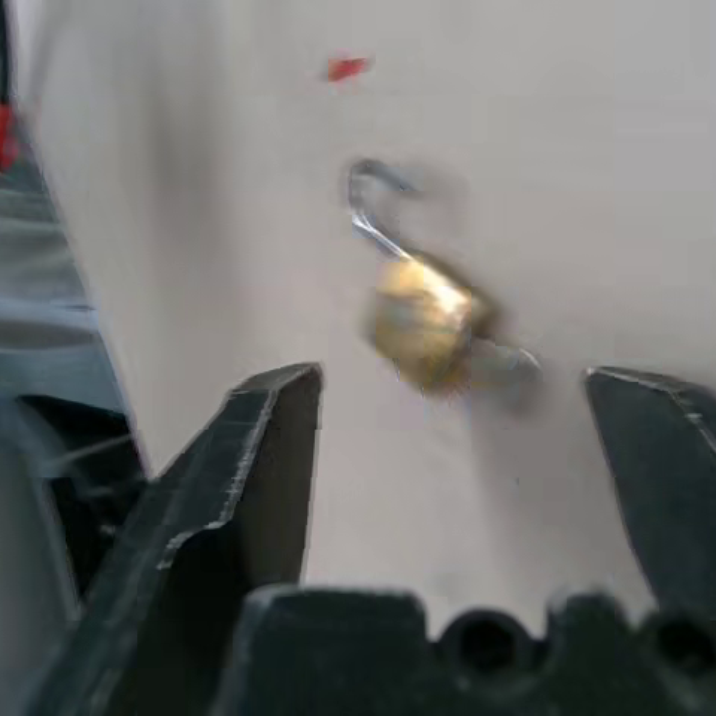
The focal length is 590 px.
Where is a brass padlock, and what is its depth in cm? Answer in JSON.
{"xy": [428, 321], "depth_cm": 11.7}
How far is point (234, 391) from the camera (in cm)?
8.3
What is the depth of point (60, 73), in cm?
26.9
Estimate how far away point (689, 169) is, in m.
0.090
